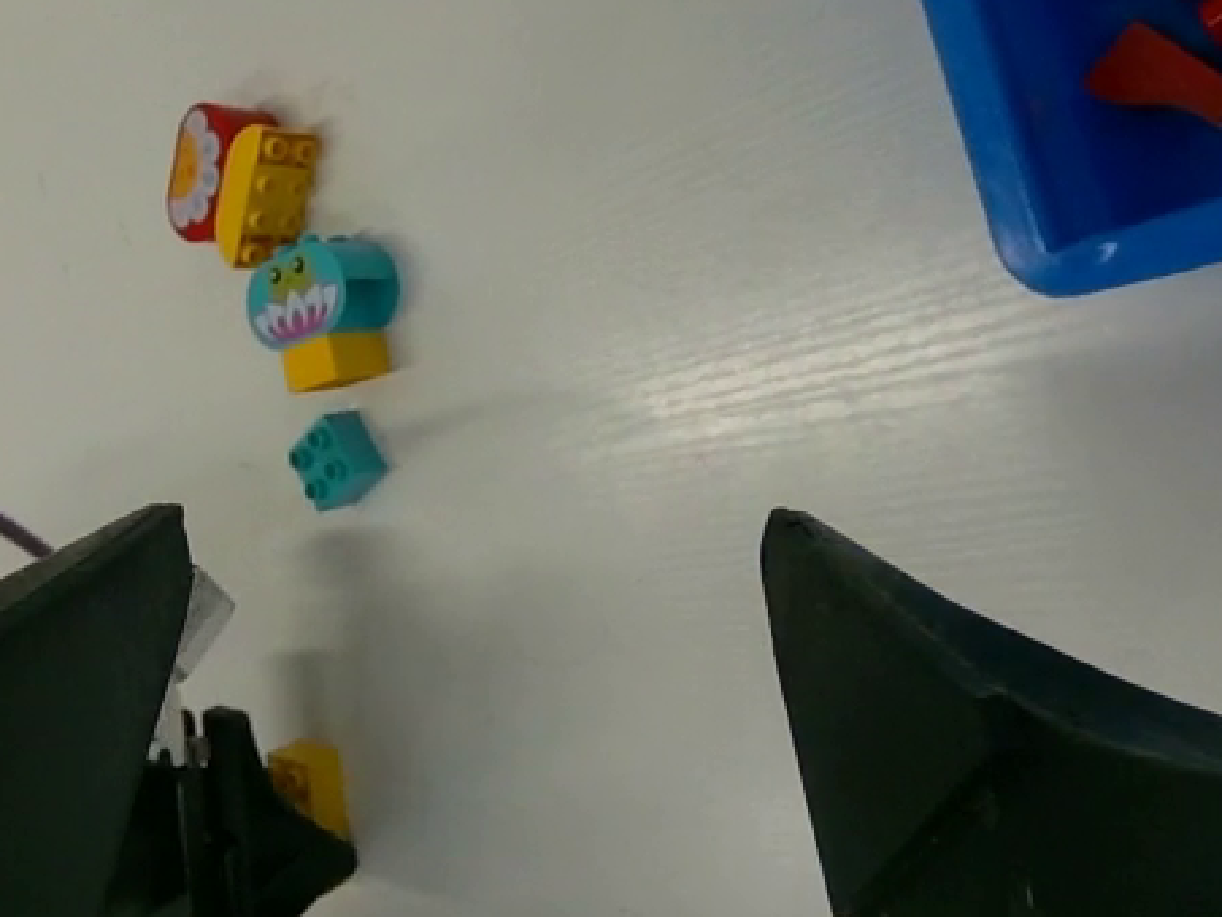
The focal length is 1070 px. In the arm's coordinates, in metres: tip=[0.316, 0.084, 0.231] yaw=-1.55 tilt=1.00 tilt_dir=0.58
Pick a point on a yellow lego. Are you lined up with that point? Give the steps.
Yellow lego: pixel (269, 166)
Going straight down, the gripper lands at: (958, 420)
Offset right in the picture ≈ -0.278 m
Offset up in the picture ≈ 0.094 m
Picture right, in the arm's axes = (cos(yaw), sin(yaw)) = (cos(-1.55), sin(-1.55)) = (0.021, -1.000)
Picture up, in the arm's axes = (-sin(yaw), cos(yaw)) = (1.000, 0.021)
Move = offset right × picture right + offset up × picture up = -0.278 × (0.021, -1.000) + 0.094 × (1.000, 0.021) = (0.088, 0.280) m
Target = tip + move = (0.316, 0.084) + (0.088, 0.280) = (0.404, 0.364) m
Distance to move = √(0.088² + 0.280²) = 0.294 m
Lined up (within 0.02 m)? 0.294 ≥ 0.02, so no
